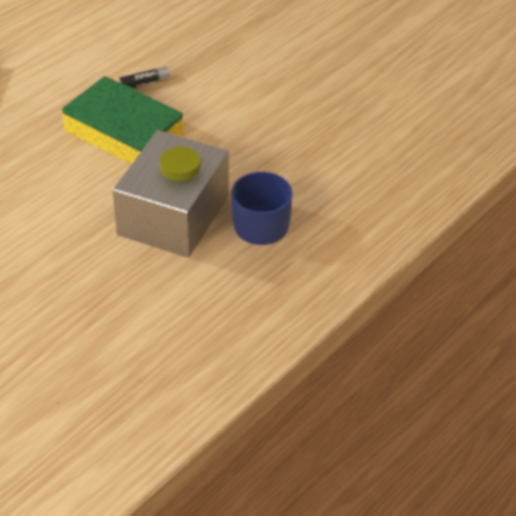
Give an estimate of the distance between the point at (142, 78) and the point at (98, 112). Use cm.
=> roughly 8.2 cm
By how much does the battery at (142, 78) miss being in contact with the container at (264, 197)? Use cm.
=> roughly 19.4 cm
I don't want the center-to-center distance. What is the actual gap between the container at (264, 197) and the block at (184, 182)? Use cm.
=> roughly 1.5 cm
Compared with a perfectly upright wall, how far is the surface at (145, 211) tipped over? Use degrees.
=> roughly 0 deg
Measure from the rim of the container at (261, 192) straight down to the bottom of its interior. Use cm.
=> roughly 3.7 cm
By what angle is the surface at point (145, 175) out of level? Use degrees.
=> roughly 0 deg
